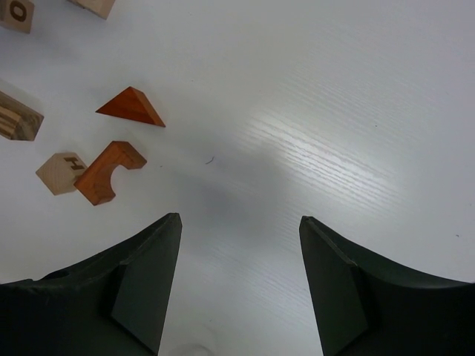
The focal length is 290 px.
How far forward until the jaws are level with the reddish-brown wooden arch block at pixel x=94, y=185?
Depth-wise, along the approach, the reddish-brown wooden arch block at pixel x=94, y=185 lies in front of the fingers by 0.097 metres.
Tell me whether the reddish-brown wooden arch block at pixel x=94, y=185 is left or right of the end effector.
Aligning the TCP with the reddish-brown wooden arch block at pixel x=94, y=185 requires a shift to the left.
